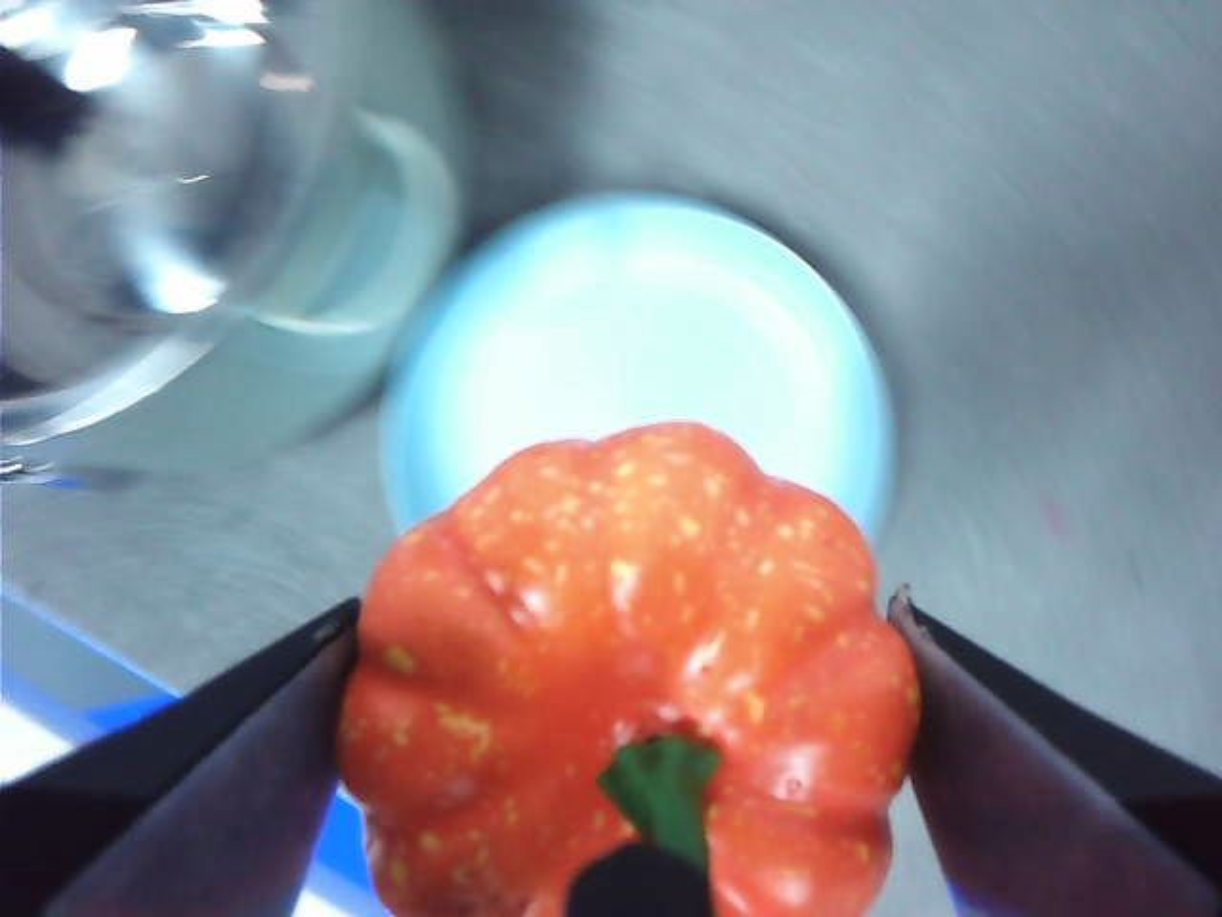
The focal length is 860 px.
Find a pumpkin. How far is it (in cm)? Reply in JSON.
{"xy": [631, 650], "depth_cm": 9.9}
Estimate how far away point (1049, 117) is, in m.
0.355
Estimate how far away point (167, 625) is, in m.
0.396
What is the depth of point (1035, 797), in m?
0.088
